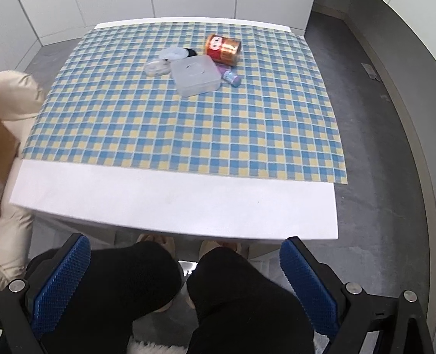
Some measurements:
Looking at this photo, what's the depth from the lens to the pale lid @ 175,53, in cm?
approximately 41.2 centimeters
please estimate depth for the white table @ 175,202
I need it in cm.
approximately 32.5 centimeters
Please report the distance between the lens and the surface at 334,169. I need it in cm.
approximately 36.4 centimeters
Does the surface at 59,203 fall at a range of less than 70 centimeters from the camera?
yes
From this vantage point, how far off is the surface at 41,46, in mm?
approximately 1169 millimeters
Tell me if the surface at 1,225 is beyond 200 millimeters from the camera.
yes
